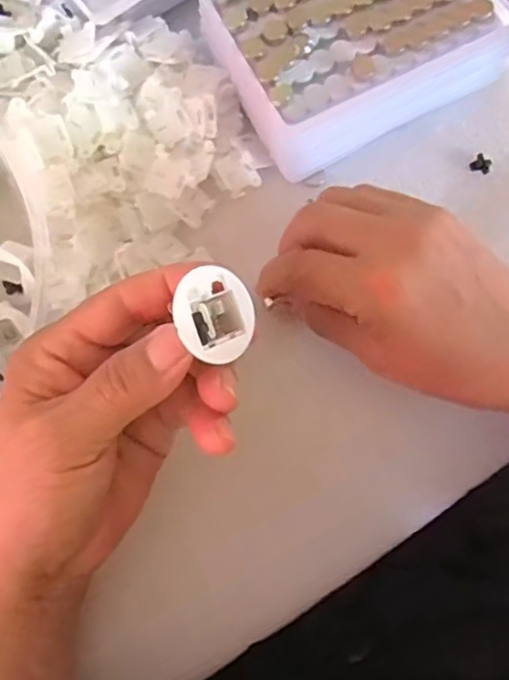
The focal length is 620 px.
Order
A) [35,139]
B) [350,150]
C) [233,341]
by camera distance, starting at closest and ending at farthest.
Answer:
[233,341]
[35,139]
[350,150]

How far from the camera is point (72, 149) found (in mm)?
295

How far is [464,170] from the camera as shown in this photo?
32.2cm

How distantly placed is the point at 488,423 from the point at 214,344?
140 millimetres

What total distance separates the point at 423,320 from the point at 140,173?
160 millimetres

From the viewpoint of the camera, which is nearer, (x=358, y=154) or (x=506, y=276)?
(x=506, y=276)

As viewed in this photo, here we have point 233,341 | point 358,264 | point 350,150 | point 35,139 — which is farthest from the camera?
point 350,150

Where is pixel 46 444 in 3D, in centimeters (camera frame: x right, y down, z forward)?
(-6.9, 3.5, 20.8)

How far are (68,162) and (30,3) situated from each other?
0.095m

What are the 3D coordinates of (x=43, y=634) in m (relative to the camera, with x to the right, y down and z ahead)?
(-0.079, 0.109, 0.235)

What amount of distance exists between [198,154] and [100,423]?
15.9 cm

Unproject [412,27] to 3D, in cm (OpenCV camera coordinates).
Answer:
(7.6, -15.0, 29.7)

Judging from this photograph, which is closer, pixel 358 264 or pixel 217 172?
pixel 358 264

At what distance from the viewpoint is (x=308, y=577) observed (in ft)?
0.942

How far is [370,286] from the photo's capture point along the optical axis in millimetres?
236

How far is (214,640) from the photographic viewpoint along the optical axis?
0.274 m

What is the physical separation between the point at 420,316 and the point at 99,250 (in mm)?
154

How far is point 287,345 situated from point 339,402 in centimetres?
3.6

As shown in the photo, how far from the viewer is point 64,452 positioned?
0.680 ft

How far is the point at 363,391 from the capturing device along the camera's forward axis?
294mm

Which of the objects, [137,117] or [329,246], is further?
[137,117]

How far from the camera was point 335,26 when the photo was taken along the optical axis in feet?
0.974

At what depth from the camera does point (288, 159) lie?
304 millimetres
